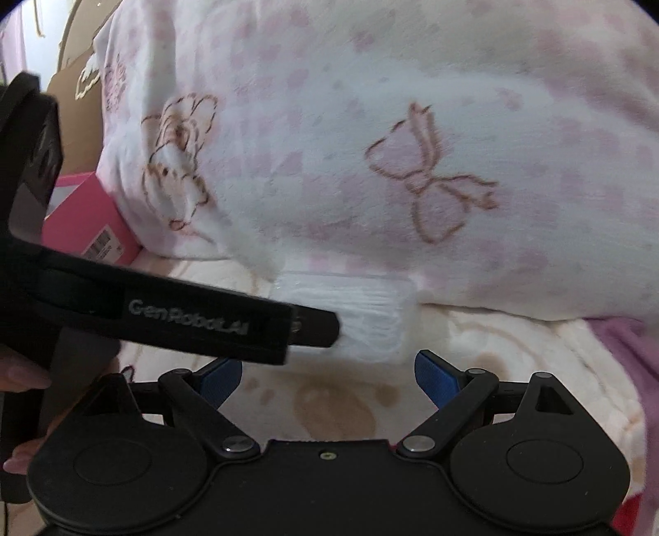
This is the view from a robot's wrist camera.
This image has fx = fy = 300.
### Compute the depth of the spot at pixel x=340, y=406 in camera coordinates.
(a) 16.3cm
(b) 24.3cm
(a)

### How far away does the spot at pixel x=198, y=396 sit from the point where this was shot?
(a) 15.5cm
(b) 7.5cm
(b)

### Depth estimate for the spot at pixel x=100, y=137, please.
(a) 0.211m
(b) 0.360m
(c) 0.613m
(b)

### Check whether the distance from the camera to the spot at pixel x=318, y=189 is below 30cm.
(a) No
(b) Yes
(b)

